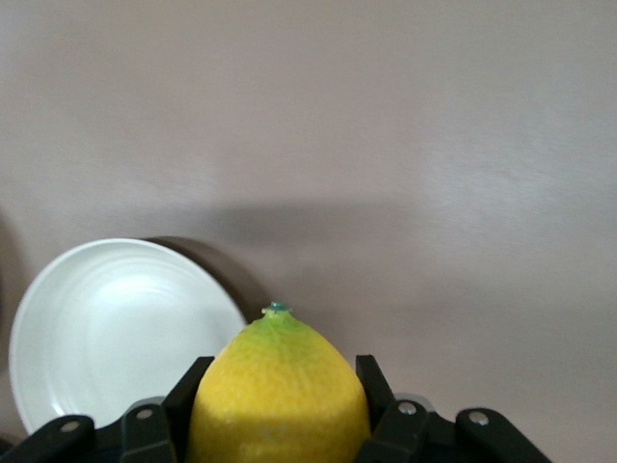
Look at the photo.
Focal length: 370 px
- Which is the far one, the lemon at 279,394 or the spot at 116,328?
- the spot at 116,328
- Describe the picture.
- A black gripper has a yellow lemon between its fingers, with a round white plate to the left on a plain pale surface.
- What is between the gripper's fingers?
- a yellow lemon with a greenish tip
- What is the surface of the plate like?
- plain, smooth and glossy
